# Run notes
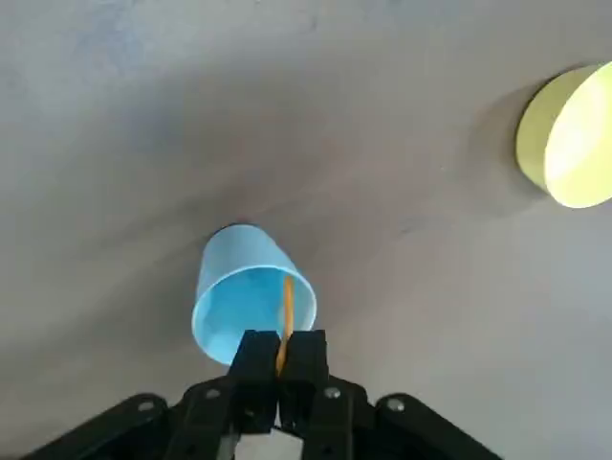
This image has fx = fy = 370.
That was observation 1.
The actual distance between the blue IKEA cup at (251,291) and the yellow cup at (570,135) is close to 0.316 meters.
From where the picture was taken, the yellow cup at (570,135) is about 0.332 meters away.
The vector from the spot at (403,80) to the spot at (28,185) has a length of 0.266 meters.
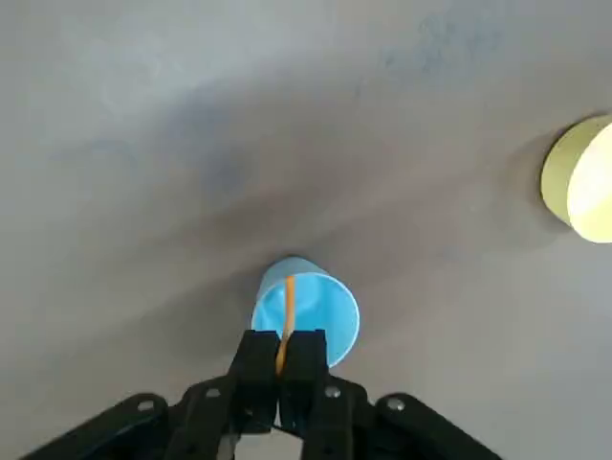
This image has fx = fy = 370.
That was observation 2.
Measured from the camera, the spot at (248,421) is 0.113 meters away.
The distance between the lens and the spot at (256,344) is 0.132 meters.
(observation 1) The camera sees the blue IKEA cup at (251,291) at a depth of 0.295 meters.
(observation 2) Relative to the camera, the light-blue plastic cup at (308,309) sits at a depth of 0.340 meters.
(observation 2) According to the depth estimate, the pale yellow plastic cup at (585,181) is 0.360 meters from the camera.
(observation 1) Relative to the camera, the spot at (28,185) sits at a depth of 0.235 meters.
